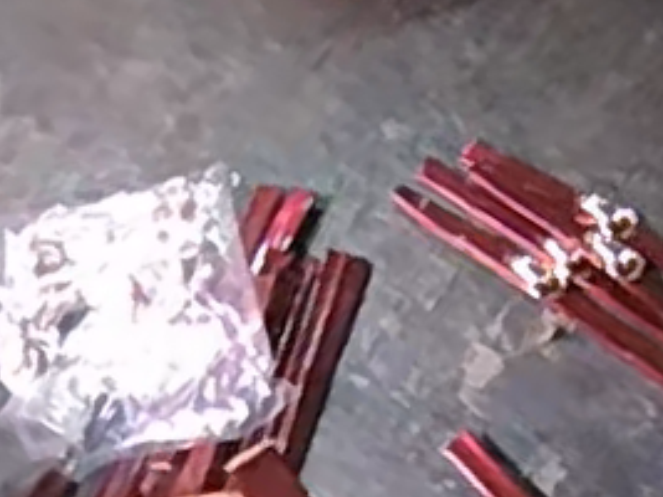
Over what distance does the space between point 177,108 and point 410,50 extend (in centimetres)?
11.1

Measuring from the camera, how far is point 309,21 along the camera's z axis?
668 mm

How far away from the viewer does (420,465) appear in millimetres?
577

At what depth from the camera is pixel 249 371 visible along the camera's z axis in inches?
22.33

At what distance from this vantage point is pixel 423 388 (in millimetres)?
590

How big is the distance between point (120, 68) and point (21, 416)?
187mm

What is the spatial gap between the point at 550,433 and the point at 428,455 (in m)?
0.051

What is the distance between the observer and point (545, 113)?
0.639 metres

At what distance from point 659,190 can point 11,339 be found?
0.286 metres

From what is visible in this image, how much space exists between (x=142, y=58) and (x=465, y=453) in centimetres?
24.4

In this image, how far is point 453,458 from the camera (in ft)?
1.888

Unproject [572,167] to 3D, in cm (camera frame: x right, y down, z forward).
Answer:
(10.6, -3.6, 62.4)

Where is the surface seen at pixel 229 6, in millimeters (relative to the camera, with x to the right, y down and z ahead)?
(-48, -115, 677)

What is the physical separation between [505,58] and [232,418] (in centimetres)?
21.8

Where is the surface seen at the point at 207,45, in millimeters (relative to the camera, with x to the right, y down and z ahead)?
(-58, -95, 669)

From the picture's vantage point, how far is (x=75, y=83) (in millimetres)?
670

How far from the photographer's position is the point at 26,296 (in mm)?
605

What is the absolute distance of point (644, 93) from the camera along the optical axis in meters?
0.643
